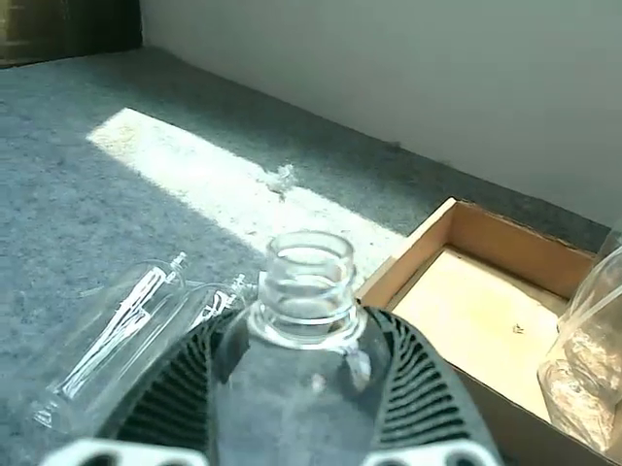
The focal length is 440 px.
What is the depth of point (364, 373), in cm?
10.2
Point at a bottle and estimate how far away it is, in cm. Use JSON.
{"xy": [301, 361], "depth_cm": 10.2}
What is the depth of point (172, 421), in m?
0.082
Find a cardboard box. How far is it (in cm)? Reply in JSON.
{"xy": [478, 281], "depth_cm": 32.3}
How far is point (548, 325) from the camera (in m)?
0.294
